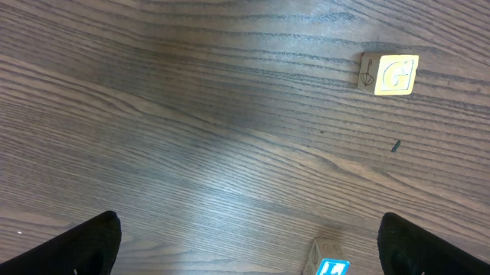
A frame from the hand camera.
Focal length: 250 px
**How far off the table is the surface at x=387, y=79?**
32 mm.

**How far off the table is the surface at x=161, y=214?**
0 mm.

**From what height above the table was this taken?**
222 mm.

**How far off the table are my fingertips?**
146 mm.

